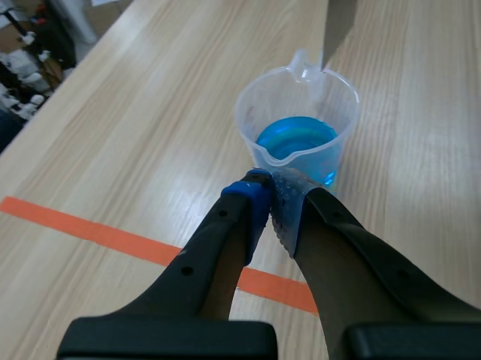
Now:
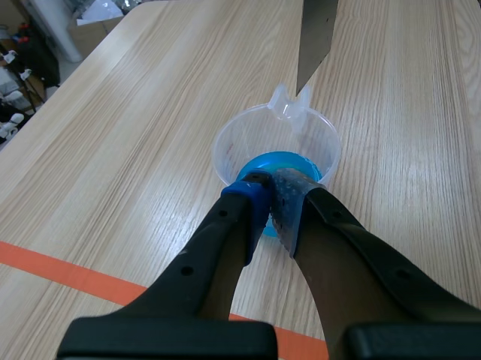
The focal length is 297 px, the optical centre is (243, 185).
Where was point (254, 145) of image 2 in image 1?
[273, 109]
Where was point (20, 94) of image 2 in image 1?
[39, 76]
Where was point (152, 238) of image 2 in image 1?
[174, 200]
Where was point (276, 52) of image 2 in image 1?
[294, 22]
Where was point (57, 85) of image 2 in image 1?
[73, 67]
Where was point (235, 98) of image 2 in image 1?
[253, 68]
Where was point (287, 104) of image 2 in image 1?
[306, 69]
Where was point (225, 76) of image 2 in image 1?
[242, 47]
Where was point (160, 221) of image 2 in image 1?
[181, 185]
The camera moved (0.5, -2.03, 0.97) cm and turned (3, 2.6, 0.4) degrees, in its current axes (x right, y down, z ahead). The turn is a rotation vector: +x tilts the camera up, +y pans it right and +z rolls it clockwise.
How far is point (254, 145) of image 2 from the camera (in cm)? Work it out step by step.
In image 1: (273, 109)
Lens distortion: small
Without the rotation = (273, 109) rotated by (-3, -2.6, -0.4) degrees = (259, 125)
Shift in y = 125 - 145 = -20 px
Pixels from centre = 125 - 185 = -60 px
Depth = (focal length * move down - pixels from centre * move ahead) / shift = (297 * (-2.03) - (-60) * 0.97) / (-20) = (-602.91 - (-58.2)) / (-20) = -544.71 / (-20) = 27.2 cm
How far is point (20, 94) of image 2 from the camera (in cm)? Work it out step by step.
In image 1: (39, 76)
Lens distortion: small
Without the rotation = (39, 76) rotated by (-3, -2.6, -0.4) degrees = (22, 92)
Shift in x = 22 - 20 = 2 px, too small to triangulate
Estimated depth ~ 158.1 cm
